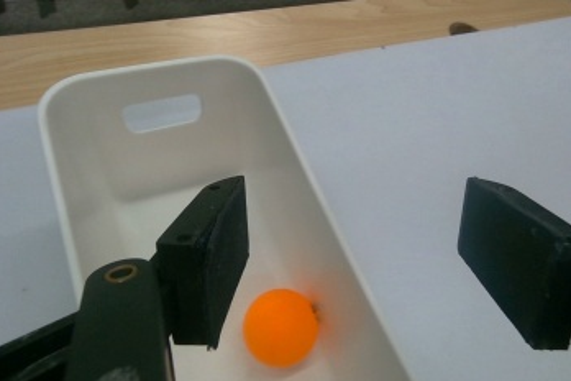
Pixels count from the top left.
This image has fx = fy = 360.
the orange ball seen at (281, 325), width
[A] 41 mm
[B] 20 mm
[C] 29 mm
[D] 60 mm
[A] 41 mm
Checking: how far is the orange ball seen at (281, 325) from my camera right now?
[A] 39 mm
[B] 420 mm
[C] 87 mm
[D] 191 mm
[D] 191 mm
